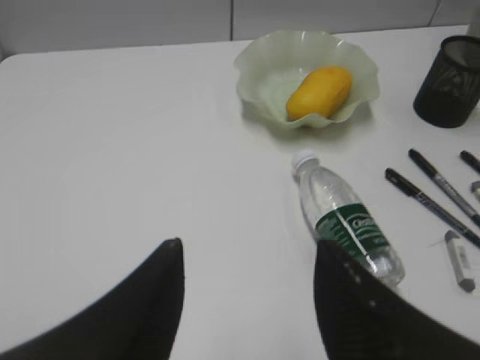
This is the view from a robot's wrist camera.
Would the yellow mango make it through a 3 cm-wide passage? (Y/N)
N
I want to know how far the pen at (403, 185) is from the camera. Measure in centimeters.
Approx. 45.9 cm
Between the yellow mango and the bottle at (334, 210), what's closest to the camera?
The bottle
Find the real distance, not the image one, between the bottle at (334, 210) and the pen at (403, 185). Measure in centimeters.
Approx. 13.0 cm
